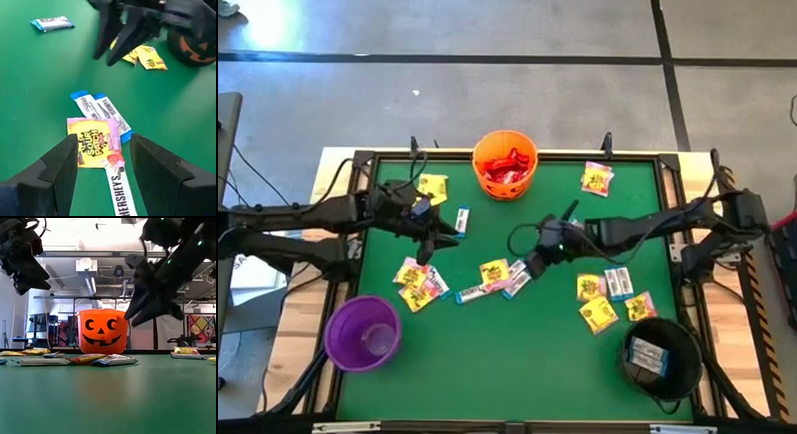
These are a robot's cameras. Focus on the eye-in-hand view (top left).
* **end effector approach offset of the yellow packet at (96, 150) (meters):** 0.147
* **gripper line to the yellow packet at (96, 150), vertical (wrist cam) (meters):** down by 0.095
